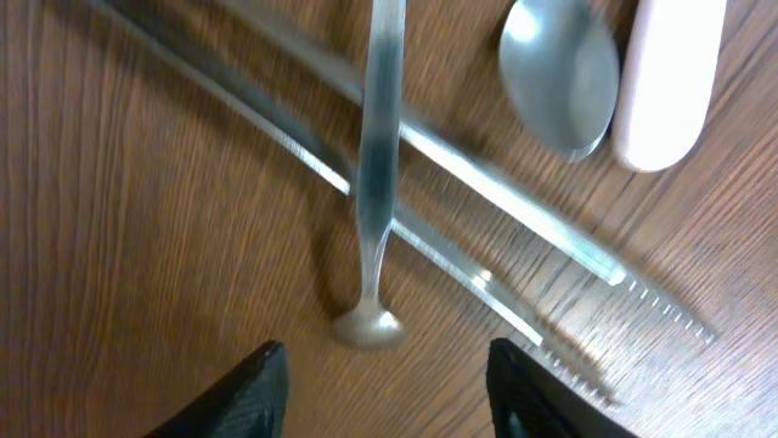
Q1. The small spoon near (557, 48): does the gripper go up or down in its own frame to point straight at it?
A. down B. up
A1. B

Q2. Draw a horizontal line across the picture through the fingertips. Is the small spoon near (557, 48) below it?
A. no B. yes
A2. A

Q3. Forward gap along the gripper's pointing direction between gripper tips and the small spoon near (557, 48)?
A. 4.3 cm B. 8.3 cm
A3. A

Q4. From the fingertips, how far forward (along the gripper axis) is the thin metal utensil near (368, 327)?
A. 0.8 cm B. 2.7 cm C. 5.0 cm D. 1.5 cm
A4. C

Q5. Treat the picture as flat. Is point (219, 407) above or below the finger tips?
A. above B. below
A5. B

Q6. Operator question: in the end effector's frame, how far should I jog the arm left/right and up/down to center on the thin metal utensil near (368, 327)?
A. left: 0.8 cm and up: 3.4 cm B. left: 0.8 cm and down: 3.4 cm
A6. B

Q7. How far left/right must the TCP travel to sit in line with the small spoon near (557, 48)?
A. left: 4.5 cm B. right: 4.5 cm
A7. B

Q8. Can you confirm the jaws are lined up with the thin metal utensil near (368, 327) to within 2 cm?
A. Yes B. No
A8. B

